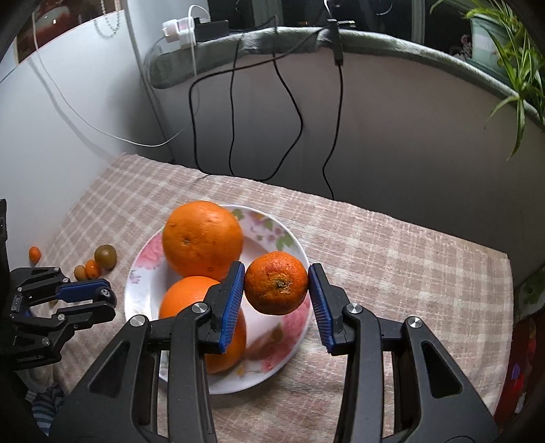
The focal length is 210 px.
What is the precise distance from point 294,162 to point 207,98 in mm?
226

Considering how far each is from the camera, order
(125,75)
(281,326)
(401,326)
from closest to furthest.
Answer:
1. (401,326)
2. (281,326)
3. (125,75)

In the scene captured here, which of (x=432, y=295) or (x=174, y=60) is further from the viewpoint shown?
(x=174, y=60)

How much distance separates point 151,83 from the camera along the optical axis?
1.231 feet

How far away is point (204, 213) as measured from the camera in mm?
163

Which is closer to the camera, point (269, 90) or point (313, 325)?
point (313, 325)

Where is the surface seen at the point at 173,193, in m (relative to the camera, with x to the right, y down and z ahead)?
(-0.153, -0.034, 0.292)

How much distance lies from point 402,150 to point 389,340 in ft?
1.00

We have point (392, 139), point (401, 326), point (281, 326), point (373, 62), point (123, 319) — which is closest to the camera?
point (401, 326)

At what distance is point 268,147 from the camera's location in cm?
40.2

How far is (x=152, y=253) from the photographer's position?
0.19m

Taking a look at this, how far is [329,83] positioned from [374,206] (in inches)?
9.66

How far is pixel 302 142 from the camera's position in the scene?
0.36 m

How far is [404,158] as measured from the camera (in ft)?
0.93

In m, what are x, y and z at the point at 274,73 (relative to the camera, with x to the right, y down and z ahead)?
(-0.001, -0.227, 0.280)

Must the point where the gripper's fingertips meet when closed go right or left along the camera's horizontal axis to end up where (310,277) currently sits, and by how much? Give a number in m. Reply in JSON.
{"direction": "right", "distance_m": 0.019}

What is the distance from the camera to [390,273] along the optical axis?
181 millimetres

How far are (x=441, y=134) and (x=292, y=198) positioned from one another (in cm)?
24.8

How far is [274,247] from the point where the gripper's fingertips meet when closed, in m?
0.06

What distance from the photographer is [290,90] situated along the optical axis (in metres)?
0.29

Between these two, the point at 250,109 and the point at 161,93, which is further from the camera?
the point at 161,93

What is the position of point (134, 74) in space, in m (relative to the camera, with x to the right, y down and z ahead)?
(-0.365, -0.366, 0.357)

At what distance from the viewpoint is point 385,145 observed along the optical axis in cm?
28.5

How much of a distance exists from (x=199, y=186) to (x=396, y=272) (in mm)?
279

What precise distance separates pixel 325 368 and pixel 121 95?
64.3cm

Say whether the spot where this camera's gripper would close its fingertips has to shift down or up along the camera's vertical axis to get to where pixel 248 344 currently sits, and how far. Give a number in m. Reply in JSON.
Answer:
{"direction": "down", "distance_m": 0.066}

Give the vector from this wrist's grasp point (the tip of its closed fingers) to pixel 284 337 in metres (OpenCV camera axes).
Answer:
(0.006, 0.052, 0.006)
